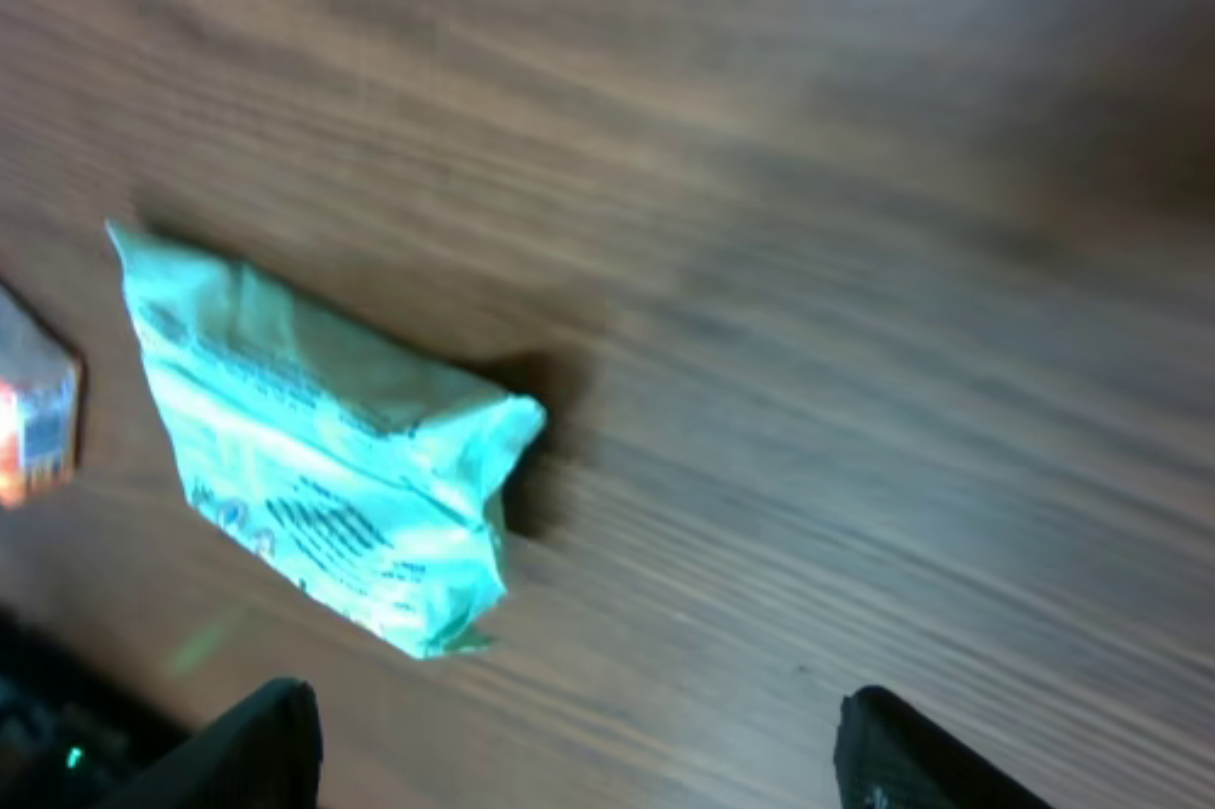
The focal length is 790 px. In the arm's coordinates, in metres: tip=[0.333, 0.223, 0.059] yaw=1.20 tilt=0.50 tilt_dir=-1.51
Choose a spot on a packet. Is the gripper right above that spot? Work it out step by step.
Packet: at (348, 445)
Spot straight below the gripper: (766, 429)
Gap right in the picture ≈ -0.076 m
Gap up in the picture ≈ -0.011 m
Picture right, in the arm's axes = (cos(yaw), sin(yaw)) = (cos(1.20), sin(1.20)) = (0.362, 0.932)
Picture up, in the arm's axes = (-sin(yaw), cos(yaw)) = (-0.932, 0.362)
Move = gap right × picture right + gap up × picture up = -0.076 × (0.362, 0.932) + (-0.011) × (-0.932, 0.362) = (-0.017, -0.075) m
Goal = tip + move = (0.333, 0.223) + (-0.017, -0.075) = (0.316, 0.148) m
Distance to move = √((-0.017)² + (-0.075)²) = 0.077 m
Lined up (within 0.02 m)? 0.077 ≥ 0.02, so no
